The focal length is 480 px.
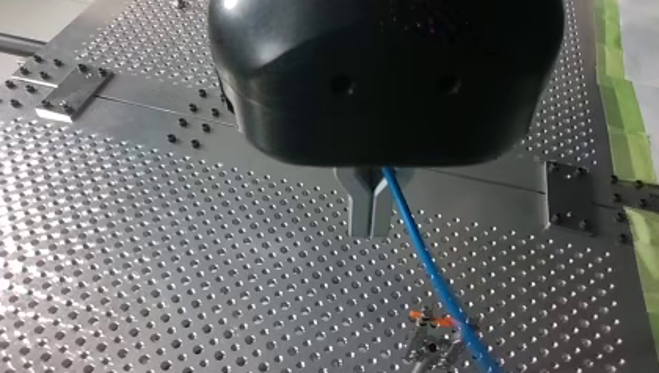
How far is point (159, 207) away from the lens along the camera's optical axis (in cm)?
51.5

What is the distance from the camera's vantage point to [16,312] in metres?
0.43

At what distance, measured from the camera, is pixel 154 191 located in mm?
528

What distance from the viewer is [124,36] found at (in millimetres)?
717

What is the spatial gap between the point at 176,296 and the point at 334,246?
0.532 feet

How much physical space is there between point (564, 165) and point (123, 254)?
0.51 m

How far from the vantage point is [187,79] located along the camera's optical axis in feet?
2.17

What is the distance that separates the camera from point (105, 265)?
465 mm

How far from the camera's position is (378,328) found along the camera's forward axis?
0.44 m

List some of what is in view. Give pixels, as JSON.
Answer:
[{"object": "blue cable", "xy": [425, 257]}, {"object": "orange-tabbed fork clip", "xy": [430, 322]}]

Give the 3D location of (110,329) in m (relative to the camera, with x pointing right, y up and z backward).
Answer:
(-0.196, -0.128, -0.426)

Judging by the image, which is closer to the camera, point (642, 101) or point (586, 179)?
point (586, 179)

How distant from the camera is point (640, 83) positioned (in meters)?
0.71

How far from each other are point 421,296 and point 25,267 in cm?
38.2

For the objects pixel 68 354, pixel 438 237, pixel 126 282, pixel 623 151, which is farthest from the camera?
pixel 623 151

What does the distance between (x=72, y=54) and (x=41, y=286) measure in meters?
0.38

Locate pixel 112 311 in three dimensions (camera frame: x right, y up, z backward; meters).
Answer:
(-0.199, -0.114, -0.436)

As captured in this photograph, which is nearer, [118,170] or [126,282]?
[126,282]
